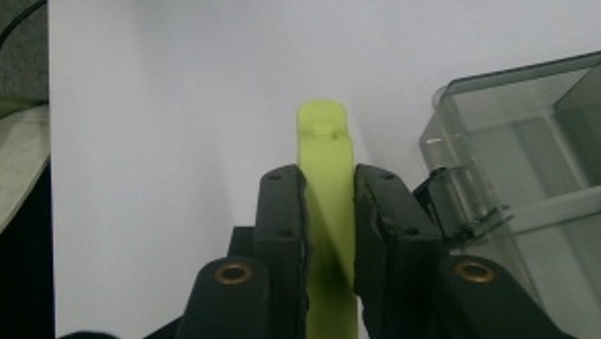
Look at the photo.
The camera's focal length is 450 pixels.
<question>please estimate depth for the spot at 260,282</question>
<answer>~6.5 cm</answer>
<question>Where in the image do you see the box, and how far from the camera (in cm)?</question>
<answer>591,174, 18.2 cm</answer>
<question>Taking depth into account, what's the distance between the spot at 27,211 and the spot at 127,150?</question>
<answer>~12.8 cm</answer>
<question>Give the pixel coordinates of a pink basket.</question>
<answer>Not in view</answer>
